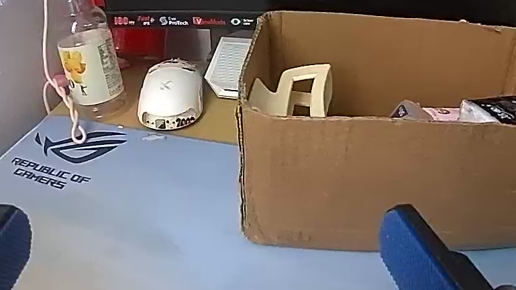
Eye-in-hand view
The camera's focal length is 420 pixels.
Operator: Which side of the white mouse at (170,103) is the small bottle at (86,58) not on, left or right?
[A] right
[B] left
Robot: [A] right
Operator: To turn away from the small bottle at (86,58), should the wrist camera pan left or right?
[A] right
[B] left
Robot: [A] right
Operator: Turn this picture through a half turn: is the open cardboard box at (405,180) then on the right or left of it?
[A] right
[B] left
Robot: [B] left
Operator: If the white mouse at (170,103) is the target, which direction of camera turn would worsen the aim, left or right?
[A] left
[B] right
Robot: [B] right
